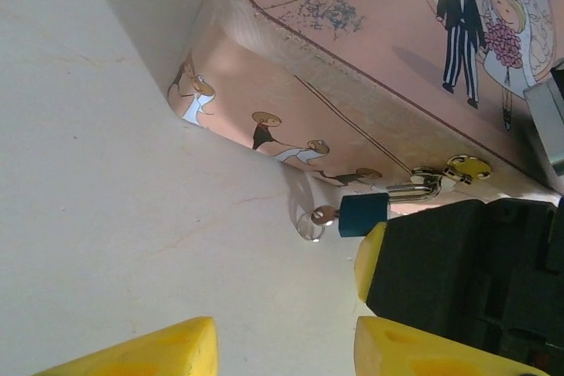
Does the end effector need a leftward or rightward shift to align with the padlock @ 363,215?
Right.
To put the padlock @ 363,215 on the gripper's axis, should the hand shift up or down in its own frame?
Down.
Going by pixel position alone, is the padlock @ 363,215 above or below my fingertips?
Above.
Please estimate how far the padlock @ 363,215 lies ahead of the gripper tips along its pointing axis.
About 9.7 cm.
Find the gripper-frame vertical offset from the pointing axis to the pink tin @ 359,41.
Up: 5.9 cm.
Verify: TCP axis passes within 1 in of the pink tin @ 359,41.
No.
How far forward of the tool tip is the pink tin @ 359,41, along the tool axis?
About 7.9 cm.
